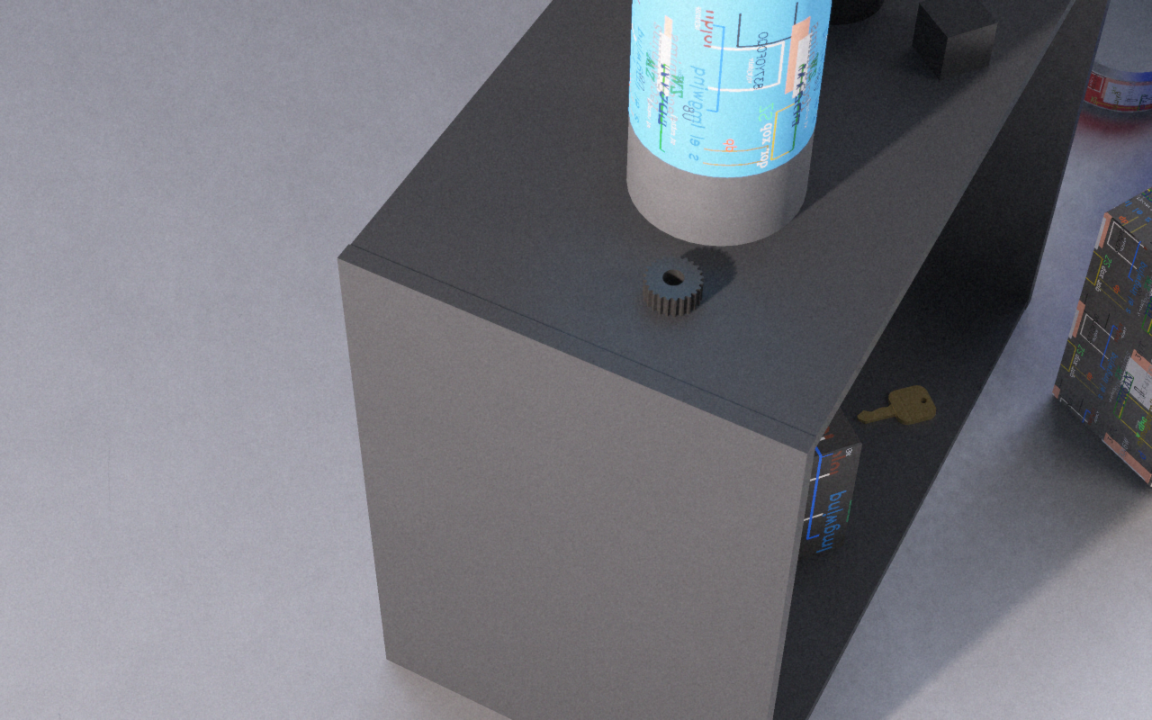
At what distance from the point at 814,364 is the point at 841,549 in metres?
0.328

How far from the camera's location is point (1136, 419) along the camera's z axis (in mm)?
1138

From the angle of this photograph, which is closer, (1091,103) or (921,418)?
(921,418)

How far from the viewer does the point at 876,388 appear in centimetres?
118.8

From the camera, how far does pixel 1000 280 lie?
1.231 meters

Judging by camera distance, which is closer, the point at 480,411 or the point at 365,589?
the point at 480,411

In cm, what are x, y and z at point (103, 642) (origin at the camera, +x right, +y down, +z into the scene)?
(-24.8, 14.8, 108.7)

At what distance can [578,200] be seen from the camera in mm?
865

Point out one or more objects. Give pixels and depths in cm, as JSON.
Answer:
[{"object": "key", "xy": [904, 407], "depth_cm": 117.5}]

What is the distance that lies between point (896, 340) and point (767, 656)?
0.361 meters

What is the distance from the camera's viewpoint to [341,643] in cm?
108.7

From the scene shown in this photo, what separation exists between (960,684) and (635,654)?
215mm

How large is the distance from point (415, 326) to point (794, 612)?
0.336m

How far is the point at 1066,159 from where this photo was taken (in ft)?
3.752

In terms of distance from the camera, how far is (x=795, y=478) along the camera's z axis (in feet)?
2.608

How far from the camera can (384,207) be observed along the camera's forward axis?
0.862 meters

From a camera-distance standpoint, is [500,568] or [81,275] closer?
[500,568]

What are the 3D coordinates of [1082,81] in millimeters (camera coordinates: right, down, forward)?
(268, -148, 1097)
